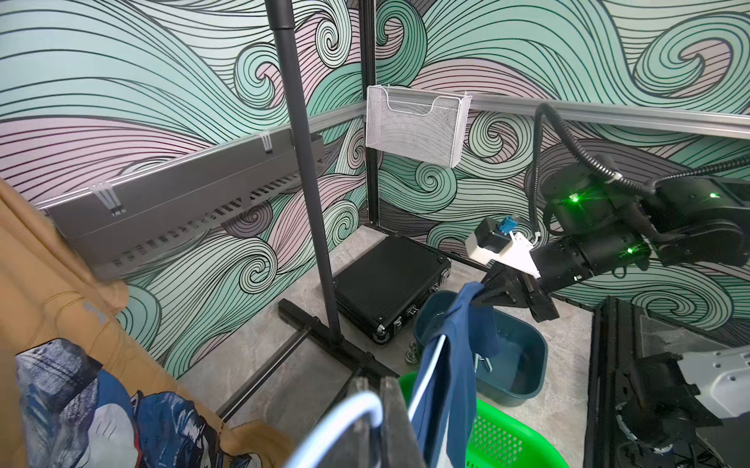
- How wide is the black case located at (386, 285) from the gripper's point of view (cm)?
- 20.2 cm
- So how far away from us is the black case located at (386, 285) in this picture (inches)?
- 25.7 in
